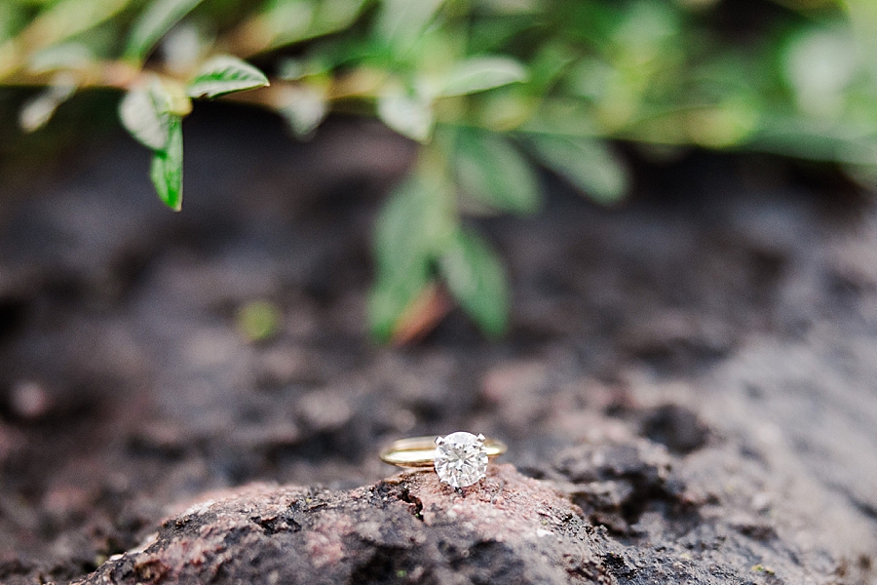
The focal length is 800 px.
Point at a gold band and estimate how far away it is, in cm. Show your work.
Pixel: (426, 451)
Edge pixels: (381, 454), (505, 447)
Apparent size = sqrt((505 - 381)^2 + (454 - 447)^2) = 124 px
Actual size: about 1.9 cm
Distance = focal length * actual size / apparent size = 800 * 1.9 / 124 = 12.3 cm
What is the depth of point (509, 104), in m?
0.170
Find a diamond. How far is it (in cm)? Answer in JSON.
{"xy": [461, 458], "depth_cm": 11.0}
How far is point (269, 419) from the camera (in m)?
0.149
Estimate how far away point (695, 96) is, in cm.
19.2
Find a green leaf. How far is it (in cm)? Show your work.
Pixel: (407, 247)
Edge pixels: (378, 338), (431, 176)
Apparent size = sqrt((431 - 378)^2 + (338 - 176)^2) = 170 px
Actual size: about 3.4 cm
Distance = focal length * actual size / apparent size = 800 * 3.4 / 170 = 16.0 cm
